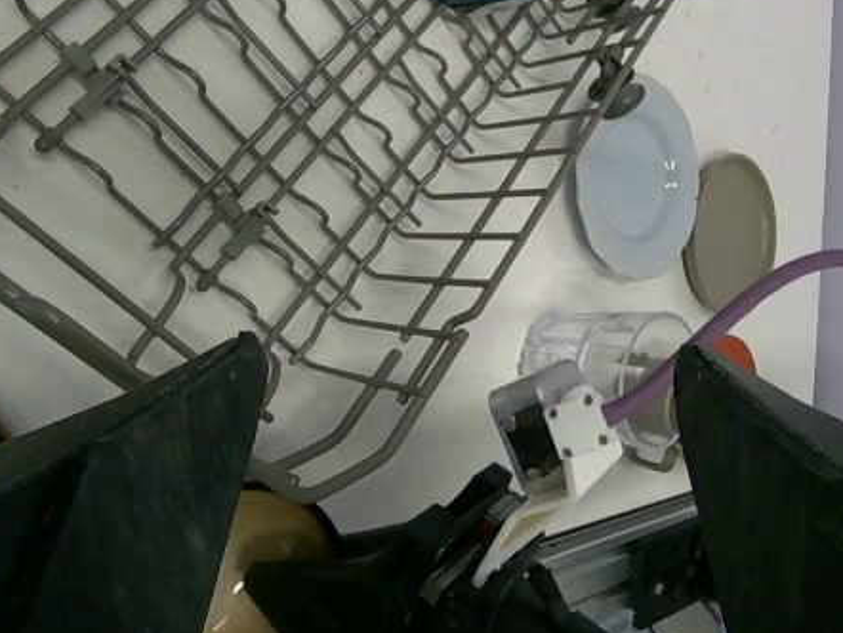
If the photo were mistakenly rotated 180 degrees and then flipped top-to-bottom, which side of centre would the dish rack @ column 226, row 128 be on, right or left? right
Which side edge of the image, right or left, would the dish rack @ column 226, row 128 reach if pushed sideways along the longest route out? right
